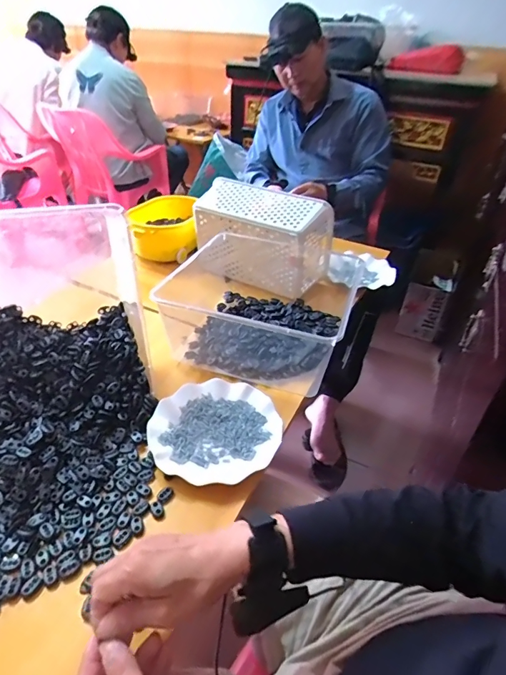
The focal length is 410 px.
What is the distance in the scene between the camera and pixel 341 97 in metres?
1.451

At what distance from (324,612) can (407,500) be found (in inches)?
7.95

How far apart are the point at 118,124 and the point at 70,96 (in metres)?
0.245

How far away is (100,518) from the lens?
19.20 inches

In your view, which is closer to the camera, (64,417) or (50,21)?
(64,417)

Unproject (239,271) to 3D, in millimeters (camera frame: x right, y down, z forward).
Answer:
(-33, -155, 964)

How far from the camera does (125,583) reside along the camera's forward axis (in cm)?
33.5

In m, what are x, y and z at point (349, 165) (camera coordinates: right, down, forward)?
(0.347, -0.621, 1.487)

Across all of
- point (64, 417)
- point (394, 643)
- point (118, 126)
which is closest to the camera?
point (394, 643)

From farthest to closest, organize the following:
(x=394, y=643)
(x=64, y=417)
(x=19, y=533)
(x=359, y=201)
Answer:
(x=359, y=201) > (x=64, y=417) > (x=19, y=533) > (x=394, y=643)

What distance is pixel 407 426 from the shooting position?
1.373 meters

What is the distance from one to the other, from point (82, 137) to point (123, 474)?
186.3cm

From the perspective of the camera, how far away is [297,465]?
1.173m

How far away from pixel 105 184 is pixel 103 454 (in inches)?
75.74

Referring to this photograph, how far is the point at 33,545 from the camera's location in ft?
1.503

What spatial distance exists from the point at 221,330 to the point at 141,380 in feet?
0.672

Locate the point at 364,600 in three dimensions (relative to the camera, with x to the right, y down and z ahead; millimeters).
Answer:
(127, 299, 469)

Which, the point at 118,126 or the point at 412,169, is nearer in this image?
the point at 412,169

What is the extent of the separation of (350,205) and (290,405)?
1.000 meters

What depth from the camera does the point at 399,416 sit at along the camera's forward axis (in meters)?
1.390

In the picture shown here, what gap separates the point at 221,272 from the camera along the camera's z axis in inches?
38.52

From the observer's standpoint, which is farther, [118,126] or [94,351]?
[118,126]

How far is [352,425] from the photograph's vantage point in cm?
132.4
